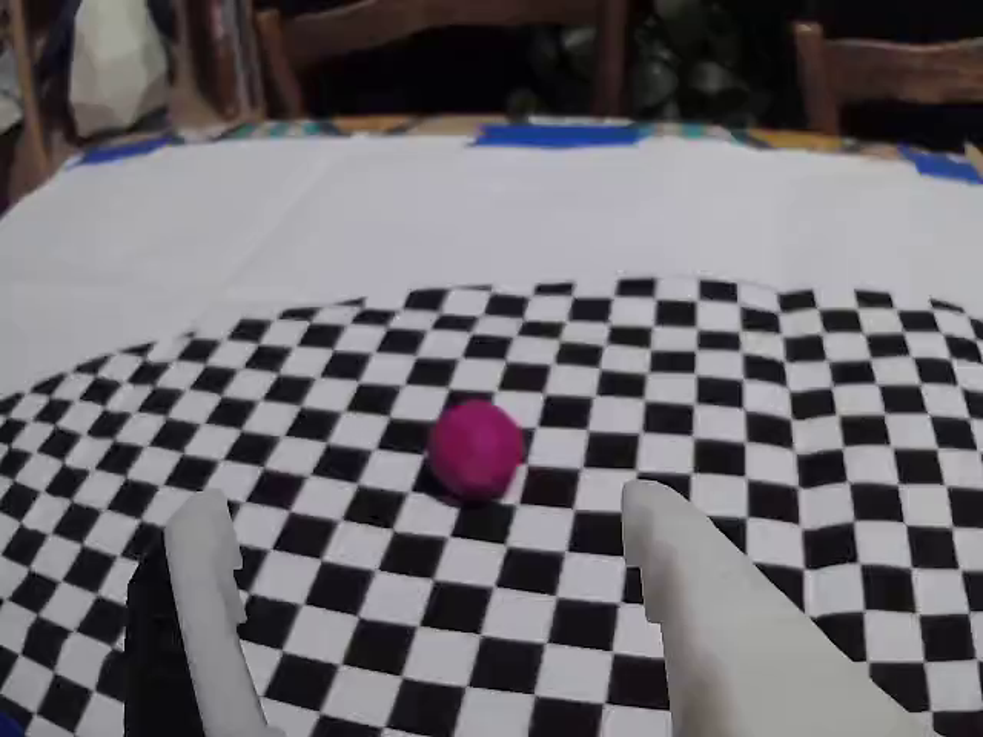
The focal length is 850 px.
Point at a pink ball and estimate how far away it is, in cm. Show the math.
Position in the image: (476, 441)
Edges: (451, 492), (496, 409)
Size in the image = sqrt((496 - 451)^2 + (492 - 409)^2) = 94 px
Actual size ≈ 3.3 cm
Distance = focal length * actual size / size in the image = 850 * 3.3 / 94 = 29.8 cm
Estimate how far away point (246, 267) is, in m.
0.44
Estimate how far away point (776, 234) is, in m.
0.45
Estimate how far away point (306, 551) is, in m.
0.27
